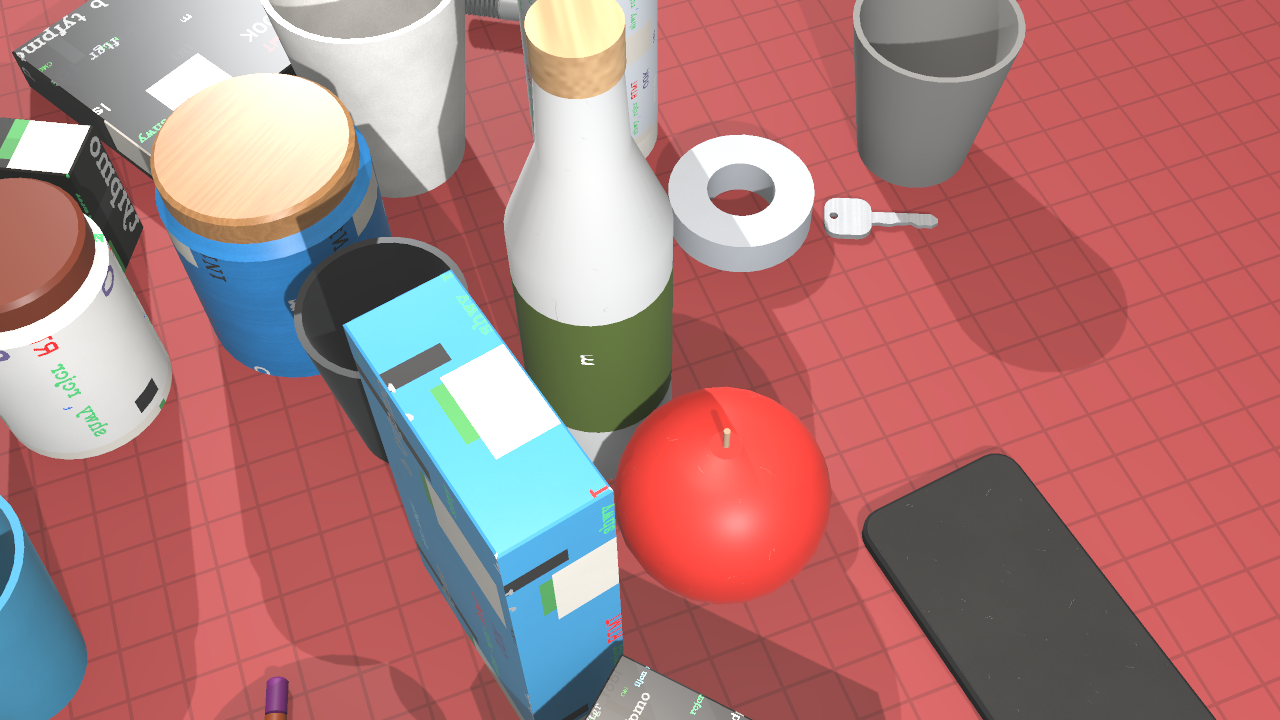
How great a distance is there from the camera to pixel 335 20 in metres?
0.657

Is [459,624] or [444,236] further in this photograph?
[444,236]

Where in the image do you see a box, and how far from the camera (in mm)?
(495, 497), 392 mm

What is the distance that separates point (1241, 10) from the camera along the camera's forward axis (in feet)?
2.431

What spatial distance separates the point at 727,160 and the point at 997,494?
204 millimetres

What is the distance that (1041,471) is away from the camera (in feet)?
1.939

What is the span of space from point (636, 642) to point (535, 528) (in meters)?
0.180

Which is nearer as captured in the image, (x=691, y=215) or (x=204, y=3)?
(x=691, y=215)

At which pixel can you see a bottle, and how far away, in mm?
(590,236), 464 mm

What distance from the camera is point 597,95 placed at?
0.422m

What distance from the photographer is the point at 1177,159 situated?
685 millimetres

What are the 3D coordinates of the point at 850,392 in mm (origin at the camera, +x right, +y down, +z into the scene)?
(93, 14, 614)

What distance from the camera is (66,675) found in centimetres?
52.9

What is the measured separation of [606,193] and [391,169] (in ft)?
0.754

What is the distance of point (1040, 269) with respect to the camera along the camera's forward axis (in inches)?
25.56

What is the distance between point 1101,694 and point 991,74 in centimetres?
26.3

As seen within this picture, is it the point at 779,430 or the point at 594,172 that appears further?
the point at 779,430

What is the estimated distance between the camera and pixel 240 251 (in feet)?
1.784

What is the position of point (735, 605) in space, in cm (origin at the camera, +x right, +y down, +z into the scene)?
(3.8, 9.9, 56.0)
